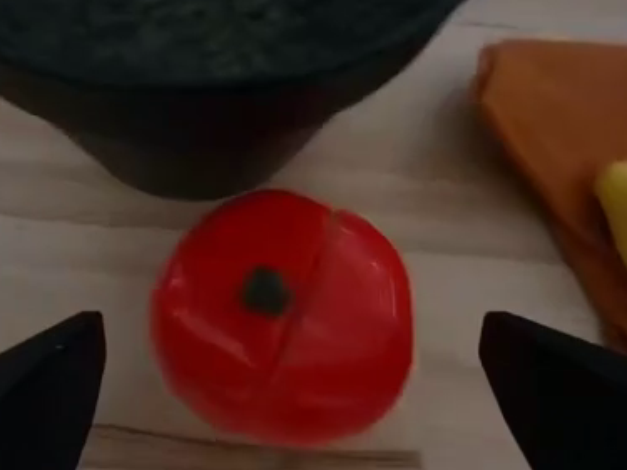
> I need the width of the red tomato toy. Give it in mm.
56 millimeters
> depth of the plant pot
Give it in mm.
88 millimeters
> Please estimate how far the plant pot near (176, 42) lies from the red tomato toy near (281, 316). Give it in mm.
54 millimeters
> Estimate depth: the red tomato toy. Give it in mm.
107 millimeters
